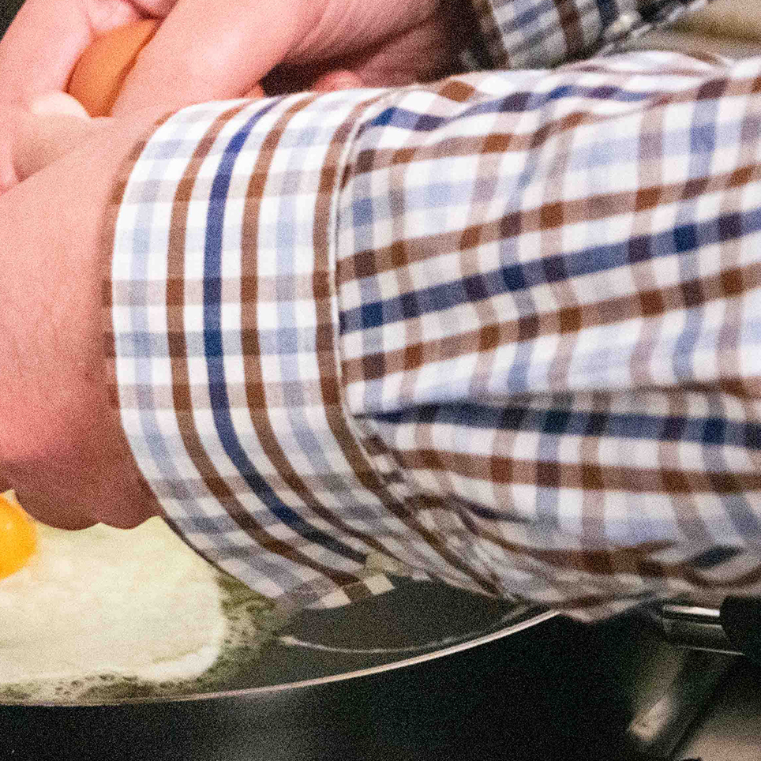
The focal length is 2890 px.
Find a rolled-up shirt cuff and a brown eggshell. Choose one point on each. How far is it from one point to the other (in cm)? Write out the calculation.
Rolled-up shirt cuff: pixel (253, 351), depth ≈ 52.2 cm
Brown eggshell: pixel (114, 67), depth ≈ 61.5 cm
Difference across the image ≈ 6.2 cm
Depth difference = 61.5 - 52.2 = 9.3 cm
Total distance = √(difference across the image² + depth difference²) = √(6.2² + 9.3²) = 11.2 cm
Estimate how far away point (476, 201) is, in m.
0.51
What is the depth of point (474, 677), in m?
0.54
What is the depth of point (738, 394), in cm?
47.7
